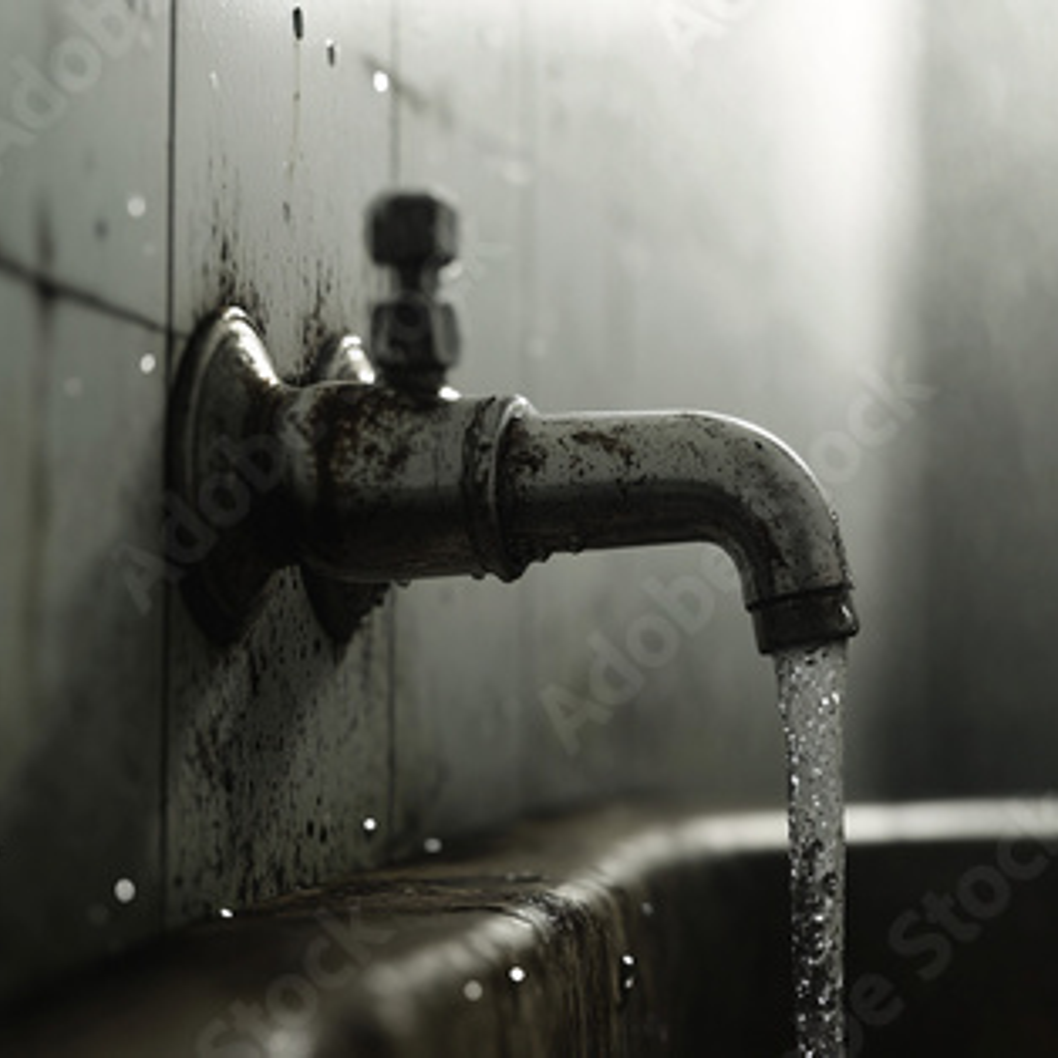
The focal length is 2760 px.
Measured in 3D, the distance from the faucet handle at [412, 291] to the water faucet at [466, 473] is 1.6 inches.
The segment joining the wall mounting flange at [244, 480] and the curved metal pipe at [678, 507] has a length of 3.5 inches.
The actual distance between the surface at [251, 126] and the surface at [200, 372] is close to 2.5 inches.
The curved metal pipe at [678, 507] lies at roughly 22.5 inches from the camera.
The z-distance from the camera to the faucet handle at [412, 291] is 22.4 inches.
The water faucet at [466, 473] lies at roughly 22.1 inches from the camera.
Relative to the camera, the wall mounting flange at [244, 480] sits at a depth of 22.2 inches.
